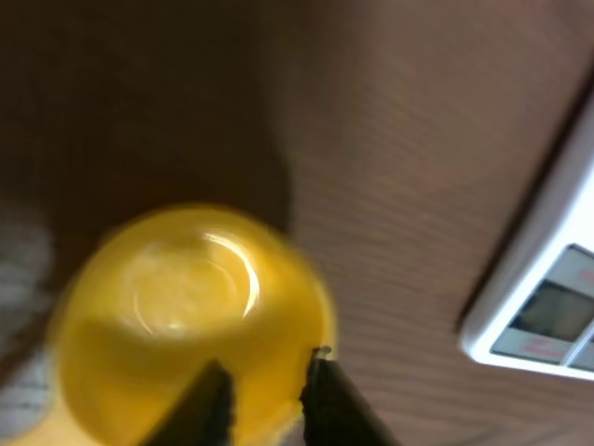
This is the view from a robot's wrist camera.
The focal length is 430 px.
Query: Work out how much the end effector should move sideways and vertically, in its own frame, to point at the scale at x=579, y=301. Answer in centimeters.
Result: 13.8 cm to the right, 3.7 cm down
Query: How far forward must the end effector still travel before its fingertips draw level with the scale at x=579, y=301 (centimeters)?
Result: approximately 8.5 cm
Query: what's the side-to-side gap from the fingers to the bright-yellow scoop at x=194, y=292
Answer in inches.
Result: 0.8 in to the left
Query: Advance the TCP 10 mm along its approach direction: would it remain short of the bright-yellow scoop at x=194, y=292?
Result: yes
